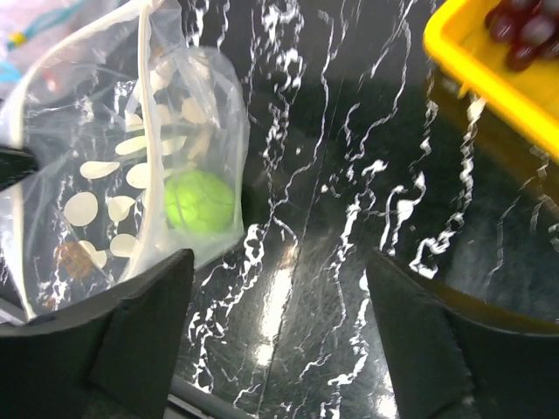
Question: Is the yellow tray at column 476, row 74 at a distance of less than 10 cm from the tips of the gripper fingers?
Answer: no

